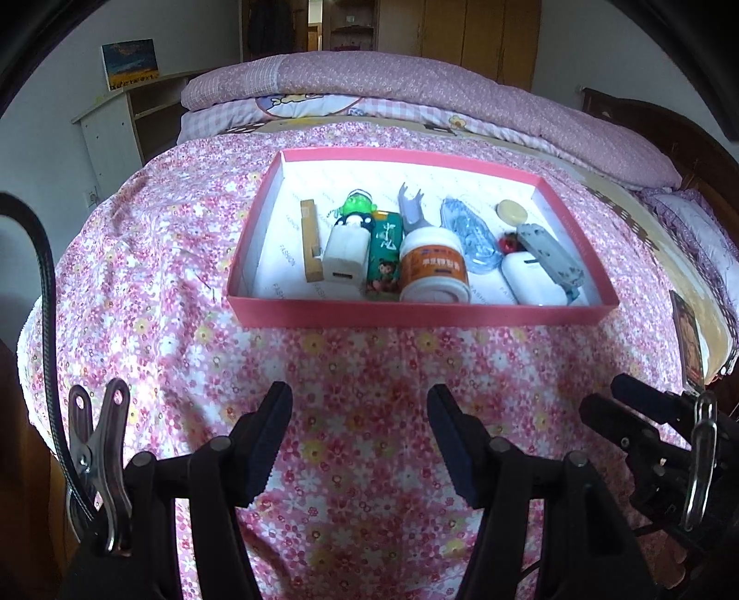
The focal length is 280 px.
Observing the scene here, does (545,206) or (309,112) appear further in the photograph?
(309,112)

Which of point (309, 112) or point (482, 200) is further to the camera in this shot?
point (309, 112)

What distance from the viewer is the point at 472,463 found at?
6.8 centimetres

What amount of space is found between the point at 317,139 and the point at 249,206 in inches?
8.38

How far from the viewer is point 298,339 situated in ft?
0.528

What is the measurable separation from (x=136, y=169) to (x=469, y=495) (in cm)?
145.4

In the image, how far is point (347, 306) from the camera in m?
0.142

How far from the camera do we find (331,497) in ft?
0.386

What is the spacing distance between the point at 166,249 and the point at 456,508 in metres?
0.250

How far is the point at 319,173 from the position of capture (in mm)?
243

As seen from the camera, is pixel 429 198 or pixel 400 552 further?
pixel 429 198

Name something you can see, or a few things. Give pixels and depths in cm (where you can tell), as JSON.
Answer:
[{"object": "pink box", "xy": [416, 316], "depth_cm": 15.3}, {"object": "clear blue tape dispenser", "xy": [469, 238]}, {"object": "white charger", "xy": [347, 254], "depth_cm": 16.4}, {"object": "white case", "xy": [531, 282], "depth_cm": 16.8}, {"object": "wooden stick", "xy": [311, 240], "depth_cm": 18.7}, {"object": "round yellow disc", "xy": [511, 211], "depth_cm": 22.3}]

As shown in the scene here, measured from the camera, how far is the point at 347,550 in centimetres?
10.3

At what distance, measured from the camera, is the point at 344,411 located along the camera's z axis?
0.465ft

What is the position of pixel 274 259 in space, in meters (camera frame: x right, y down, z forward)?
(-0.058, -0.040, 0.190)

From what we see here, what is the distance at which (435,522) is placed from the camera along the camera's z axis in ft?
0.363

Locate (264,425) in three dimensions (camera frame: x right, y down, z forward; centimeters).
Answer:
(-3.0, 3.6, 8.4)

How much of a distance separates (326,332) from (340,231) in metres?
0.063
